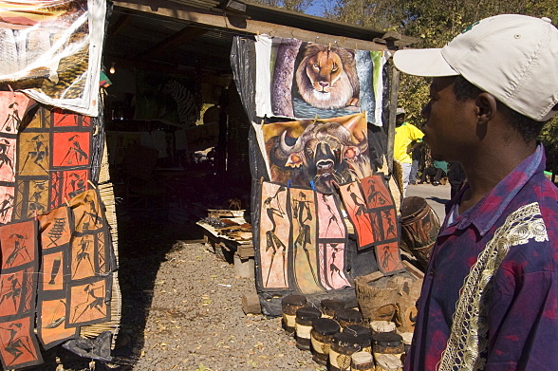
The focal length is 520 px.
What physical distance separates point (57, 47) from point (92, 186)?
1236mm

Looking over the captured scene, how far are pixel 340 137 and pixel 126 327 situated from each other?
137 inches

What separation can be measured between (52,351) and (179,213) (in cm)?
596

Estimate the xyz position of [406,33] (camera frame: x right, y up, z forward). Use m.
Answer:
(4.90, 5.93, 21.37)

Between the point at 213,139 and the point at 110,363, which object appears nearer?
the point at 110,363

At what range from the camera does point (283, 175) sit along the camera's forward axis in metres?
6.25

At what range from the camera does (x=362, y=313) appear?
5.59 meters

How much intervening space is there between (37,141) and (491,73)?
3.92m

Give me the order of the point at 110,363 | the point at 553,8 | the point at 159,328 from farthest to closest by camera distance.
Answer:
the point at 553,8, the point at 159,328, the point at 110,363

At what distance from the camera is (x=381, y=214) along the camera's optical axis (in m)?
6.75

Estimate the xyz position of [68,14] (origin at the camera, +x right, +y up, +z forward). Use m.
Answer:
(-1.83, 1.49, 4.40)

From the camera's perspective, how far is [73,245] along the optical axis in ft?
14.1

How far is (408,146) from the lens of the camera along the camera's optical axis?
33.0 feet

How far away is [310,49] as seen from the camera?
21.2ft

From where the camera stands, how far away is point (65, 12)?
4388 mm

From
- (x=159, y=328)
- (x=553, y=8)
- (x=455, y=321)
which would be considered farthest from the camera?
(x=553, y=8)

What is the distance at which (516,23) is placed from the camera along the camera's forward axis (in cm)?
136

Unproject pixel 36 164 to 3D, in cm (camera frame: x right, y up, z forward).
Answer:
(-209, 18, 427)

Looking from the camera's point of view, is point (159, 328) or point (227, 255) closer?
point (159, 328)

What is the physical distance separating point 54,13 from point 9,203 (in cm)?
167

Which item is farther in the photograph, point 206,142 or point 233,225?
point 206,142

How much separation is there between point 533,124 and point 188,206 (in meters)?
9.31

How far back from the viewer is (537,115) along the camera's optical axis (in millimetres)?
1334
